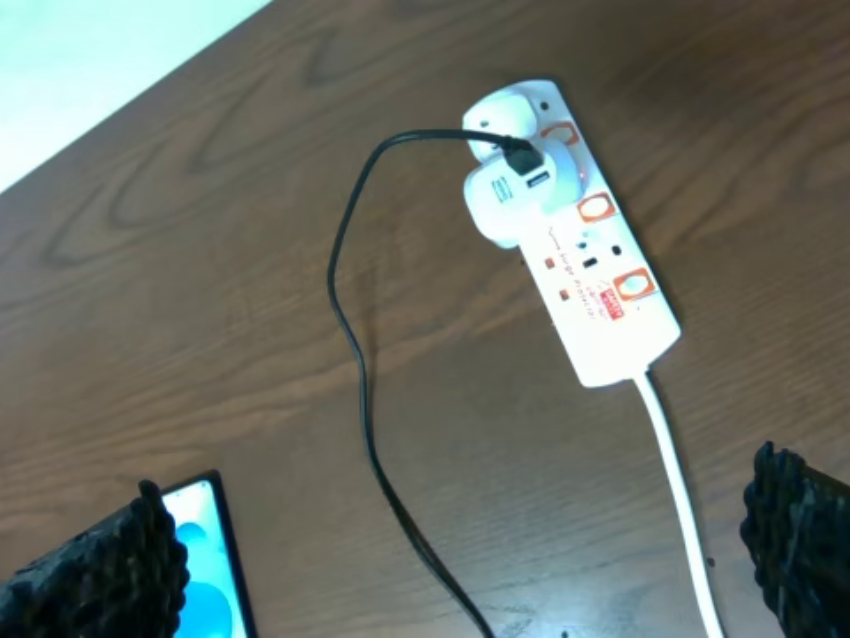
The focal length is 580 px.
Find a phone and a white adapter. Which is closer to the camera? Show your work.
Phone: pixel (218, 610), depth ≈ 43.7 cm
White adapter: pixel (544, 211), depth ≈ 33.4 cm
Depths: 33.4 < 43.7
Answer: white adapter
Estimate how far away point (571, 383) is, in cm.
37.0
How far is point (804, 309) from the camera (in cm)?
32.7
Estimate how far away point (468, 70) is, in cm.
42.7
